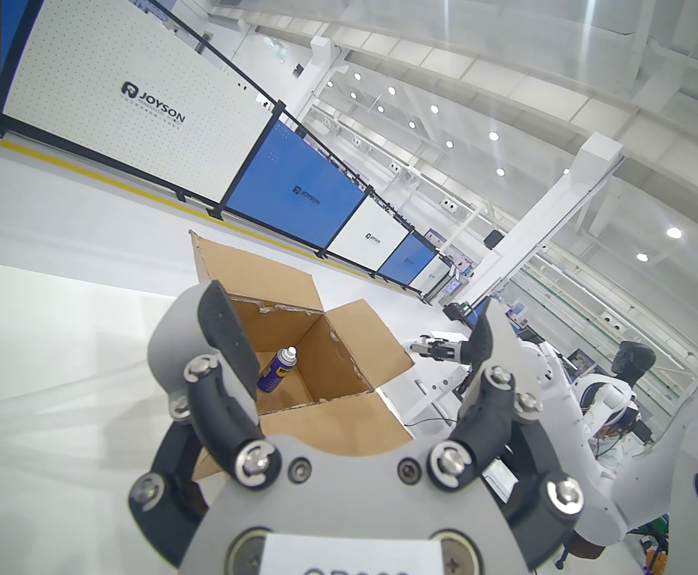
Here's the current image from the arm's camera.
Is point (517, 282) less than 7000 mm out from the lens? no
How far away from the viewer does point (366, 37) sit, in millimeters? approximately 8980 mm
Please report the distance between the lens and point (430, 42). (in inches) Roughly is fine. approximately 321 in
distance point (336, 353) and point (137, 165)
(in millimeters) approximately 2335 mm
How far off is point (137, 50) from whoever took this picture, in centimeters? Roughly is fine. approximately 148 cm
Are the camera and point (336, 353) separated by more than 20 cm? yes
